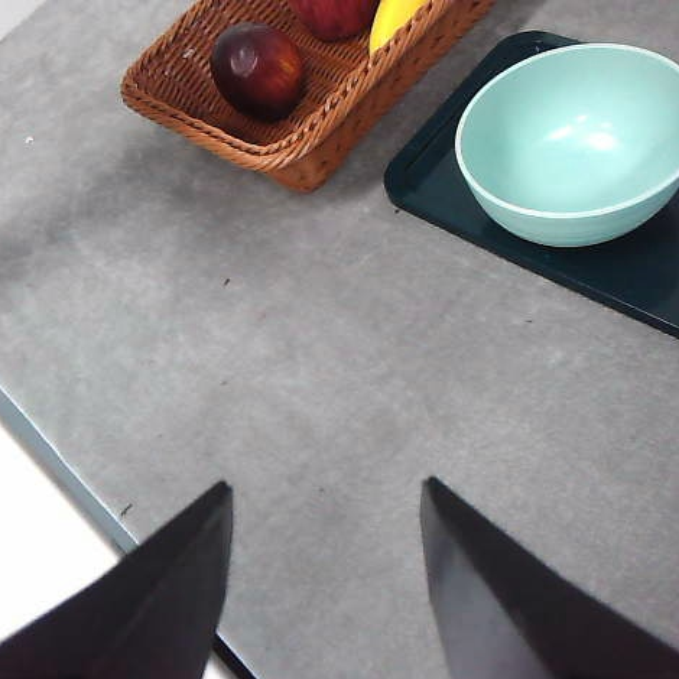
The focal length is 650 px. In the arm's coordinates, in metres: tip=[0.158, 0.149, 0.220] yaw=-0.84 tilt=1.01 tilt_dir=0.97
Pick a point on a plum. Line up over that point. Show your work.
Plum: pixel (259, 70)
Spot straight below the gripper: (484, 664)
Offset right in the picture ≈ -0.095 m
Offset up in the picture ≈ 0.366 m
Picture right, in the arm's axes = (cos(yaw), sin(yaw)) = (cos(-0.84), sin(-0.84)) = (0.667, -0.745)
Picture up, in the arm's axes = (-sin(yaw), cos(yaw)) = (0.745, 0.667)
Move = offset right × picture right + offset up × picture up = -0.095 × (0.667, -0.745) + 0.366 × (0.745, 0.667) = (0.209, 0.315) m
New position = tip + move = (0.158, 0.149) + (0.209, 0.315) = (0.367, 0.464) m
Length of the move = √(0.209² + 0.315²) = 0.378 m
Lined up to begin with (within 0.02 m)? 0.378 ≥ 0.02, so no
